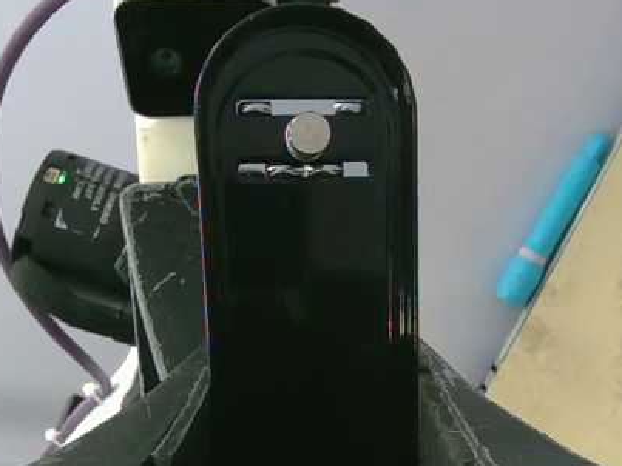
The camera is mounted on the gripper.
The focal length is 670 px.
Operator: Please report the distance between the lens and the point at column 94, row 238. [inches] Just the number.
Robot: 10.1
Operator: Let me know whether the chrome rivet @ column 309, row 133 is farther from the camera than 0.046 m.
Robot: Yes
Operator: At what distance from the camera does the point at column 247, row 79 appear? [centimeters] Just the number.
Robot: 11.2
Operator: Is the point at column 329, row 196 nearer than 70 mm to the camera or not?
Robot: No
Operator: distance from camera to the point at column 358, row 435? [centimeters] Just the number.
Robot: 11.4
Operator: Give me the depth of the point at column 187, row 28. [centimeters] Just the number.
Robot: 17.9
